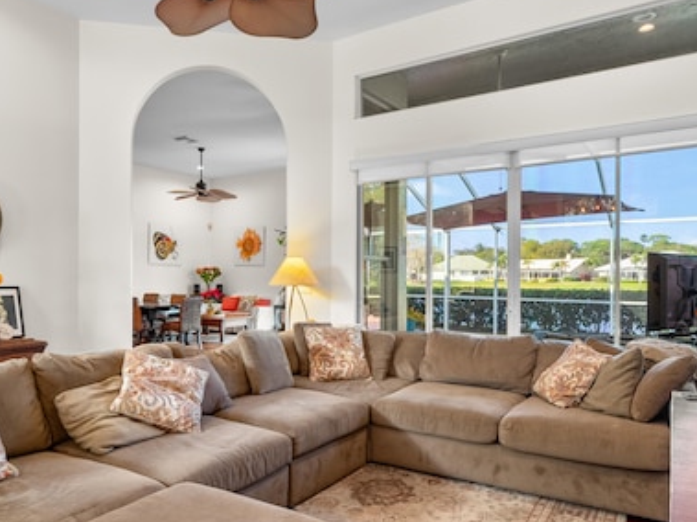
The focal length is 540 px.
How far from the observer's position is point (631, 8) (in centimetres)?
409

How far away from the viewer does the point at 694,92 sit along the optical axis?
3.85m

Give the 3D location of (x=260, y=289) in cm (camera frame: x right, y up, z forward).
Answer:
(-163, -53, 982)

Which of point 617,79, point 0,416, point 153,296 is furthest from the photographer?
point 153,296

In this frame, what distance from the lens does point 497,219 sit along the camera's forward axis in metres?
4.75

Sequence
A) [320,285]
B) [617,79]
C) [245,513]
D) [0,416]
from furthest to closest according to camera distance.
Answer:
[320,285], [617,79], [0,416], [245,513]

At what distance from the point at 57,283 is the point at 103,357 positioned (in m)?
1.80

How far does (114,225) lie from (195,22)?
2.39 metres

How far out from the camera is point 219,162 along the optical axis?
911 centimetres

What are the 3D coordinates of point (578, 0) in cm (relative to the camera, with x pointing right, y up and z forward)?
(171, 195, 427)

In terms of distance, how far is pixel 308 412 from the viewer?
10.1 feet

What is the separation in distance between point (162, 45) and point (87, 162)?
1.19 meters

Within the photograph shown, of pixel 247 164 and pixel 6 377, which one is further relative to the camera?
pixel 247 164

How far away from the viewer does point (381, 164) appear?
5174mm

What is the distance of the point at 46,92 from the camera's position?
4.15 metres

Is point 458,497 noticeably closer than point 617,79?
Yes

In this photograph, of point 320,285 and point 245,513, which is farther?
point 320,285

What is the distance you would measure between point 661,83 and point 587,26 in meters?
0.73

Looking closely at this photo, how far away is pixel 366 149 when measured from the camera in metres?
5.29

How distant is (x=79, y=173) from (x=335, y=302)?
257cm

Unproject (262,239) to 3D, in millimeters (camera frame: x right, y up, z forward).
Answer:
(-1591, 372, 9813)

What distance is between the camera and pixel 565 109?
14.2 ft

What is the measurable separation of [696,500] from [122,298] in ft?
13.7
